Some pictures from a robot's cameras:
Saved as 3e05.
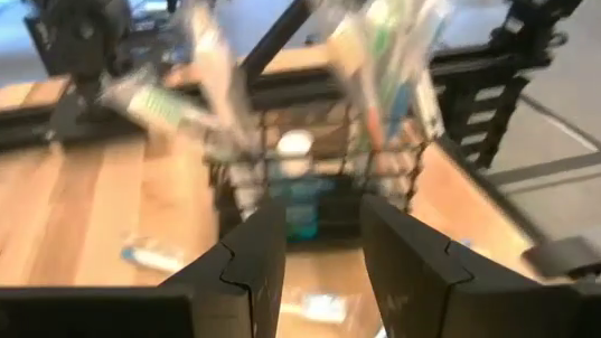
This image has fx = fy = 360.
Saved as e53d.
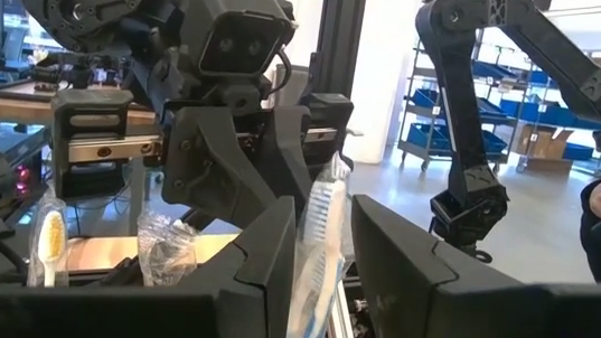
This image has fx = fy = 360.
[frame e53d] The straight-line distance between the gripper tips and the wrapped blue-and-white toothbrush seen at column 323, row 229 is 2.4cm.
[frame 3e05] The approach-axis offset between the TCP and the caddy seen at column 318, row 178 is 13.9cm.
